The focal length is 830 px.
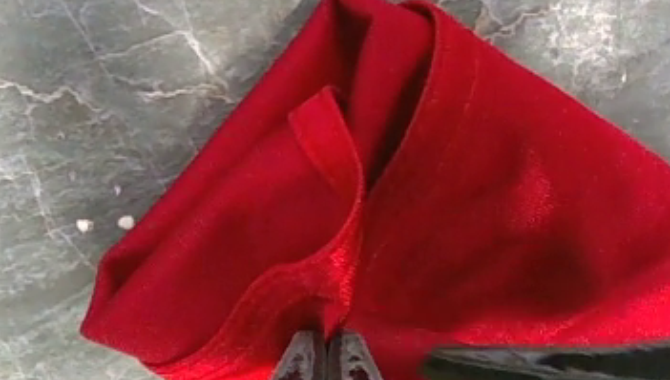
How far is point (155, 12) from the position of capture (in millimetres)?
137

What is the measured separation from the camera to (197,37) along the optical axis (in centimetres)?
14.0

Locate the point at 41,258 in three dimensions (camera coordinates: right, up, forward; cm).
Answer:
(-5.2, -1.2, 14.6)

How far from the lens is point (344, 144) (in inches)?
5.57

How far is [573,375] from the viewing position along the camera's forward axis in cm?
13.3

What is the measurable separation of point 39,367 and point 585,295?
0.11 metres

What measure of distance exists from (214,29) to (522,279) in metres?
0.08

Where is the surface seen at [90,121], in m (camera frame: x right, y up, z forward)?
(-0.041, 0.011, 0.140)

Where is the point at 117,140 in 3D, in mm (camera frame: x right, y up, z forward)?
(-37, 8, 142)

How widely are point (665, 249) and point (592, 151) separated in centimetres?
3.0

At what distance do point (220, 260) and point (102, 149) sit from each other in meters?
0.03

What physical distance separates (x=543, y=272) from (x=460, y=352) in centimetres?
3.0

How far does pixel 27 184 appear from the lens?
0.461 ft

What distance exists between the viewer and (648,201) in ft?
0.56

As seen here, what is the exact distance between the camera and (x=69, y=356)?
0.15m

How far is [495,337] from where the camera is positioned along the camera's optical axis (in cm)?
17.0

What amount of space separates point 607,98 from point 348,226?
63 millimetres

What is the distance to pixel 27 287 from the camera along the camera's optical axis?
0.15 meters
